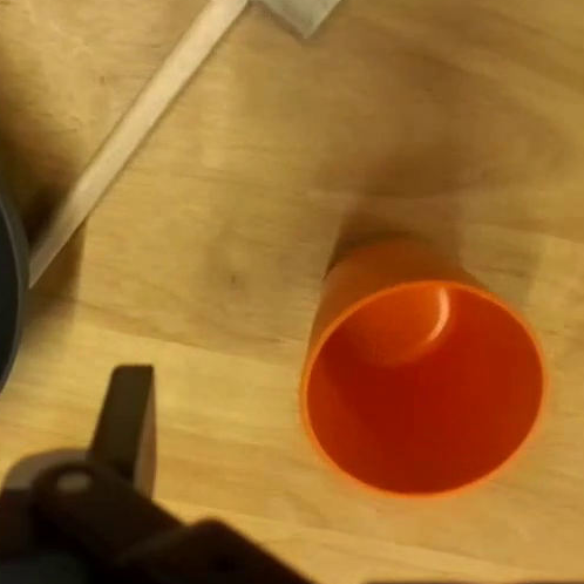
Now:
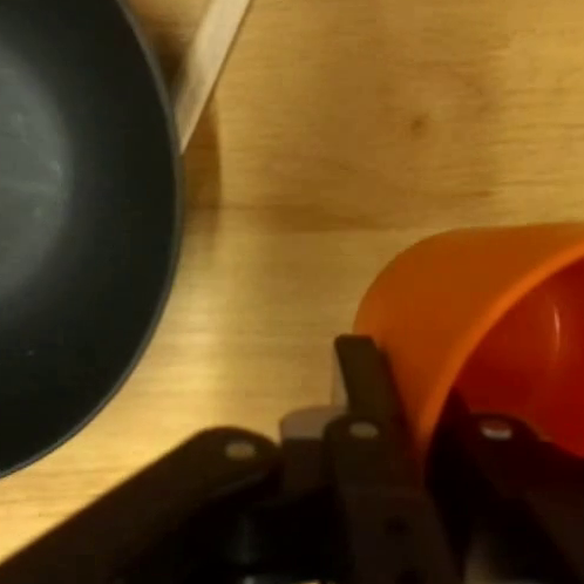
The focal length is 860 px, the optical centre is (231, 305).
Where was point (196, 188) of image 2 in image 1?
[58, 284]
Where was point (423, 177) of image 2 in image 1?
[232, 318]
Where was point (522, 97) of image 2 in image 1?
[315, 280]
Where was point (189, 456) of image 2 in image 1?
on the gripper
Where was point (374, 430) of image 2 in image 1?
on the gripper
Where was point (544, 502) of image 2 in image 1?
on the gripper
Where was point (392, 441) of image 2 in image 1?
on the gripper
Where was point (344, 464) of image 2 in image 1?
on the gripper
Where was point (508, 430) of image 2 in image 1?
on the gripper
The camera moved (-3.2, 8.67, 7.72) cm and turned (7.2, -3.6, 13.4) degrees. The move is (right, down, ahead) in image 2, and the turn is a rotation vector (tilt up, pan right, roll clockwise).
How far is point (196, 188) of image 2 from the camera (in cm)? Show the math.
Match in image 1: (58, 284)
Lens distortion: small
Corrected for the turn = (58, 284) rotated by (-7.2, 3.6, -13.4) degrees = (125, 425)
Disparity in y = 425 - 188 = 237 px
Pixels from centre = 425 - 305 = 120 px
Depth = (focal length * move down - pixels from centre * move ahead) / disparity = (860 * 8.67 - 120 * 7.72) / 237 = (7456.2 - 926.4) / 237 = 6529.8 / 237 = 27.6 cm
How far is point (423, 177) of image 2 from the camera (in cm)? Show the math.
Match in image 1: (232, 318)
Lens distortion: small
Corrected for the turn = (232, 318) rotated by (-7.2, 3.6, -13.4) degrees = (302, 419)
Disparity in y = 419 - 177 = 242 px
Pixels from centre = 419 - 305 = 114 px
Depth = (focal length * move down - pixels from centre * move ahead) / disparity = (860 * 8.67 - 114 * 7.72) / 242 = (7456.2 - 880.08) / 242 = 6576.12 / 242 = 27.2 cm
